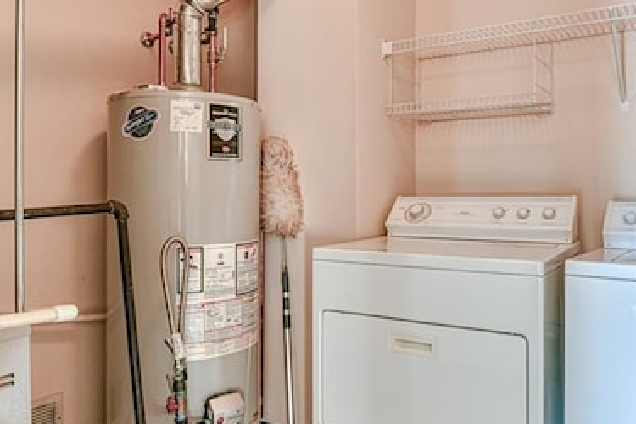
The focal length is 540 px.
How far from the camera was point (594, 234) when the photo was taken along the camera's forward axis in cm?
212

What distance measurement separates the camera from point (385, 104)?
2.39m

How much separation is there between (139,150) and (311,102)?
751 mm

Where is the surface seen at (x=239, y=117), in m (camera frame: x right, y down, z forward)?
(-0.29, -0.36, 2.06)

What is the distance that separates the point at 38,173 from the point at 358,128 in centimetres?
125

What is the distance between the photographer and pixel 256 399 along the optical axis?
216cm

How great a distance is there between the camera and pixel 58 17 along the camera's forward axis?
2230 millimetres

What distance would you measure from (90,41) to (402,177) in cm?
146

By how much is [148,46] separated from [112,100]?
0.53 metres

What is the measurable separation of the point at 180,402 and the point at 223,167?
0.81 m

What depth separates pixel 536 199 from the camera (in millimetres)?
2028

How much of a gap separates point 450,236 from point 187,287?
997 mm

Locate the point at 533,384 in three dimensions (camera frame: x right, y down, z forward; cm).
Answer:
(59, 47, 145)

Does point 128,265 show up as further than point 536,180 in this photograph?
No

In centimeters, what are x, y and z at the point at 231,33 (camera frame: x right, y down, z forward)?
(-45, -96, 292)

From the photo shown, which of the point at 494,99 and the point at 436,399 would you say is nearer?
the point at 436,399

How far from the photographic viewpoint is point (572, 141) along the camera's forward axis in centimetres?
217

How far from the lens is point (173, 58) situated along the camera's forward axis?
237 centimetres

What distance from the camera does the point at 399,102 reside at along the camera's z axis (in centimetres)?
247

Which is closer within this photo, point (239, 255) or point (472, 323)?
point (472, 323)

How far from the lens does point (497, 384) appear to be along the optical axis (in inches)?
59.3
